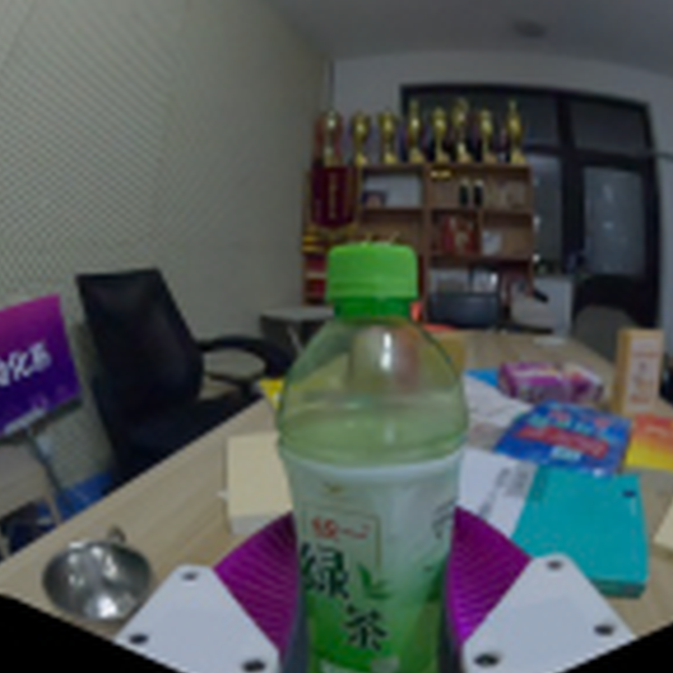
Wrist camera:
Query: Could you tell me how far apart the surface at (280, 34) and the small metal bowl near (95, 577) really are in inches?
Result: 127.7 inches
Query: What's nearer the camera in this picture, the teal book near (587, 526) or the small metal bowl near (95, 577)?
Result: The small metal bowl
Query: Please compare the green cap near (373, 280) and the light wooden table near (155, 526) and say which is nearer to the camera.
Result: The green cap
